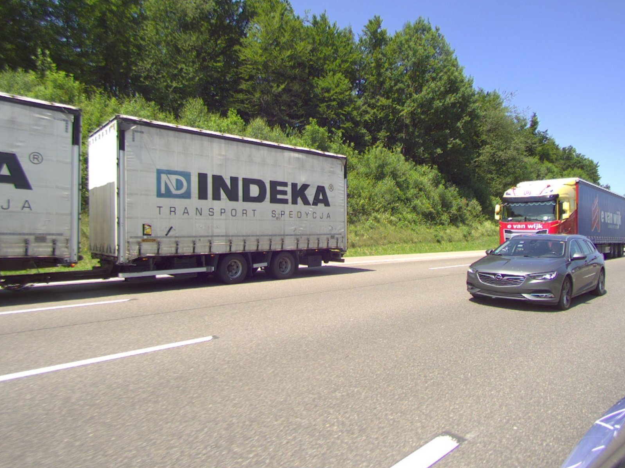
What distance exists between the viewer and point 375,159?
39.3 m

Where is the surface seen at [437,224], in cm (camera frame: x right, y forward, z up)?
(1255, 3969, 91)

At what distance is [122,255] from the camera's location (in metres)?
9.70

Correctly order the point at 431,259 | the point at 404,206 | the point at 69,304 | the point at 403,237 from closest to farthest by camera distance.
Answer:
the point at 69,304 → the point at 431,259 → the point at 403,237 → the point at 404,206

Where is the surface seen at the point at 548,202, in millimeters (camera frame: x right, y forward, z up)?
(11389, 19349, 1453)

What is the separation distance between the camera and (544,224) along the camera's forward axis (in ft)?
57.1

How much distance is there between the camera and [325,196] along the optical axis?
13084 mm

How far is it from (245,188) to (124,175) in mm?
3158

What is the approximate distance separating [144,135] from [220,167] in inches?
84.3

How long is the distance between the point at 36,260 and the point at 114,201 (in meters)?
2.47

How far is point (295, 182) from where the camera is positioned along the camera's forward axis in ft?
39.6

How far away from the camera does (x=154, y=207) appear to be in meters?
9.21

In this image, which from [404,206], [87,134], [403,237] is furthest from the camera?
[404,206]

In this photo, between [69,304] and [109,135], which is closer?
[69,304]

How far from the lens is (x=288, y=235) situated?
12.0 meters

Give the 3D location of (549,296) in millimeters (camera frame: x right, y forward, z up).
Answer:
(4538, 7668, -1144)

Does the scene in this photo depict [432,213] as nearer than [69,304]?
No

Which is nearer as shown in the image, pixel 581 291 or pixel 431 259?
pixel 581 291

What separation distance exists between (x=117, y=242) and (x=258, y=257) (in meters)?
4.50

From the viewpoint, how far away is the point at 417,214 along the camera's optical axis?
38171 millimetres

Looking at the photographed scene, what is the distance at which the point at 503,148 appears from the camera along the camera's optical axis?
2572 inches

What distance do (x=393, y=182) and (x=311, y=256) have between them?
83.0 feet

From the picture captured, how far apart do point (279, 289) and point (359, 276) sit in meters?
3.73
